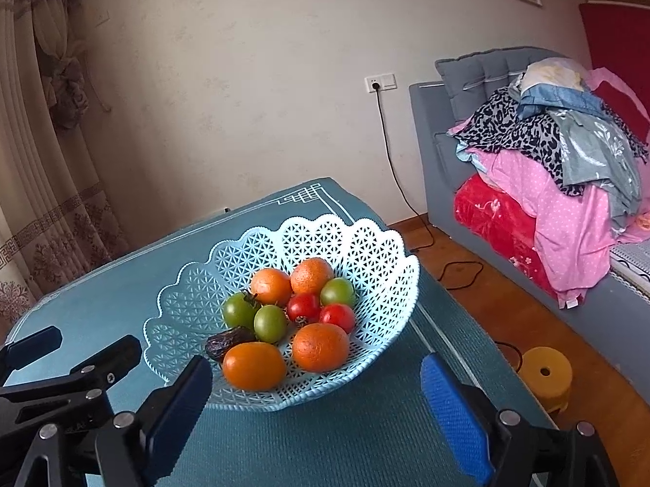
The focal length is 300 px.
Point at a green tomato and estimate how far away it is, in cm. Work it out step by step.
Position in the image: (269, 320)
Opposite edges: (254, 324), (288, 324)
Size in the image = 288 - 254 = 34 px
True size ≈ 2.7 cm
Depth = focal length × true size / size in the image = 300 × 2.7 / 34 = 23.8 cm
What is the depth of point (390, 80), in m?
1.33
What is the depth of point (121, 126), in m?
1.12
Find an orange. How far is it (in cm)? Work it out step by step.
Position in the image: (320, 346)
Opposite edges: (292, 347), (349, 347)
Size in the image = 349 - 292 = 57 px
True size ≈ 3.8 cm
Depth = focal length × true size / size in the image = 300 × 3.8 / 57 = 20.0 cm
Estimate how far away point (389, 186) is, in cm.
164.1
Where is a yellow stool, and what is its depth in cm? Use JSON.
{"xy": [547, 372], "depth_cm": 68.9}
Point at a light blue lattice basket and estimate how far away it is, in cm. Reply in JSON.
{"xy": [363, 254], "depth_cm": 27.1}
